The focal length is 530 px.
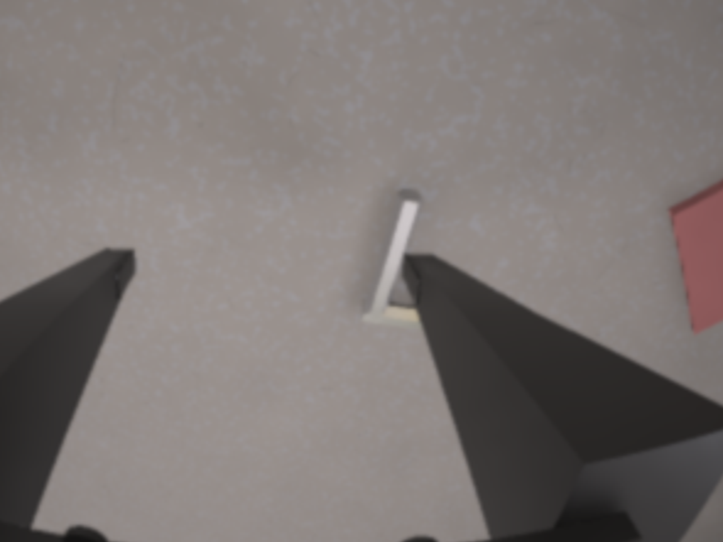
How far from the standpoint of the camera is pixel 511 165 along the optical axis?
6.15 inches

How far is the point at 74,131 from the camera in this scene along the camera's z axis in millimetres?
149

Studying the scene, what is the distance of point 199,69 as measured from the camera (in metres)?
0.136

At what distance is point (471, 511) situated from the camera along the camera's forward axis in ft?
1.177

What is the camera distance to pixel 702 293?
0.189 m

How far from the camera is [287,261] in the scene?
0.613 ft

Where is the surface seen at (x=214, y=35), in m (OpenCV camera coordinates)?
(-0.039, -0.064, 0.128)

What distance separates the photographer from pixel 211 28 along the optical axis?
0.416 ft

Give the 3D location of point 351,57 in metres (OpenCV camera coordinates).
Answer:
(-0.002, -0.057, 0.133)

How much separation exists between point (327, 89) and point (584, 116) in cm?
7.7

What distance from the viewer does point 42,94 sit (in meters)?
0.139

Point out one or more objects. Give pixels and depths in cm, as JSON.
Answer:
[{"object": "hex key", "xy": [390, 266], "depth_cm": 17.6}]

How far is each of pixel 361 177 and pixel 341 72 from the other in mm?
36

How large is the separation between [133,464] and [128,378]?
0.126 metres
